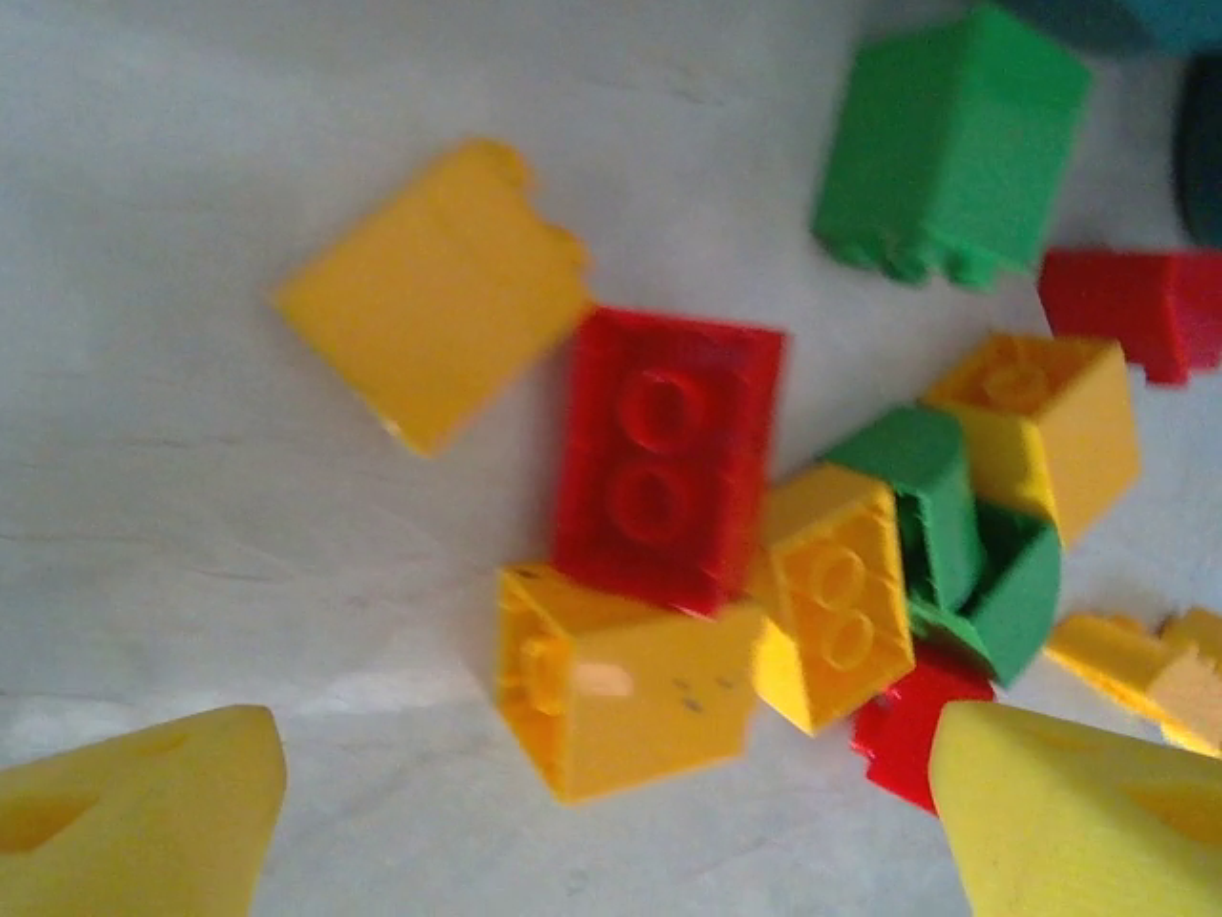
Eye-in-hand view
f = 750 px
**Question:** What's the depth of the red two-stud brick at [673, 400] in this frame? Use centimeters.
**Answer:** 12 cm

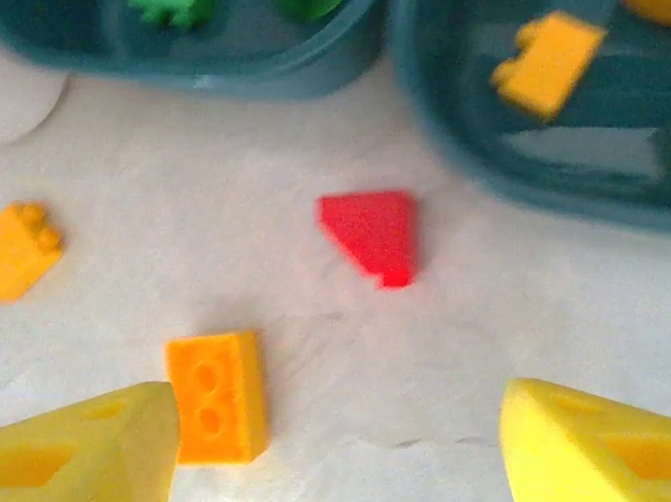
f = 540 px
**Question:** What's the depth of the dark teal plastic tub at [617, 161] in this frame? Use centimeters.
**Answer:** 18 cm

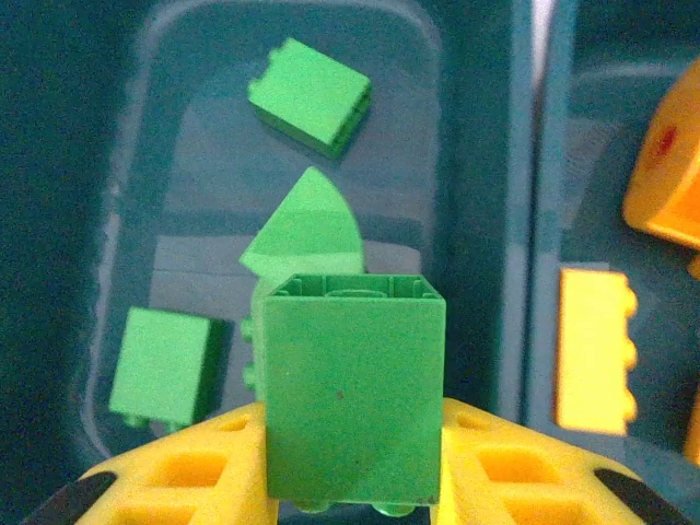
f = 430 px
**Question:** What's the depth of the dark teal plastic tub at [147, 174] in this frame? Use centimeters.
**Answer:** 18 cm

